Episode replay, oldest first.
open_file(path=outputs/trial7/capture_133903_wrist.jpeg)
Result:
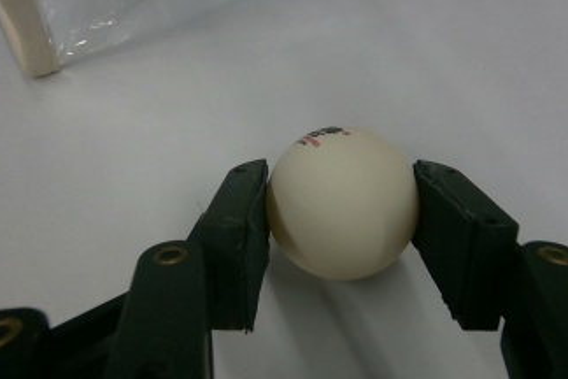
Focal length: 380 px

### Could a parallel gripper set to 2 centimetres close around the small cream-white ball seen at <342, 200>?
no

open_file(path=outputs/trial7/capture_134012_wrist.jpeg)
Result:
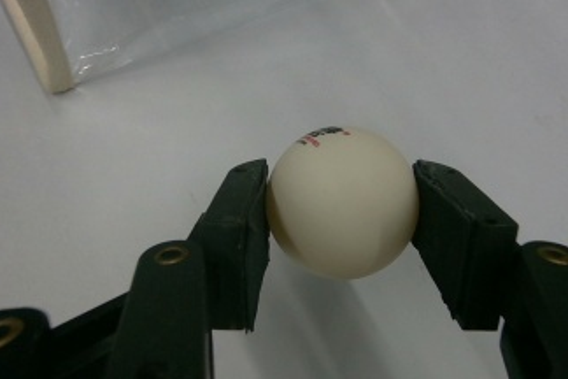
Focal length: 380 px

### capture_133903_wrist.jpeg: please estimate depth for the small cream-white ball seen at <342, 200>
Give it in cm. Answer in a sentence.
The z-distance from the camera to the small cream-white ball seen at <342, 200> is 7.1 centimetres.

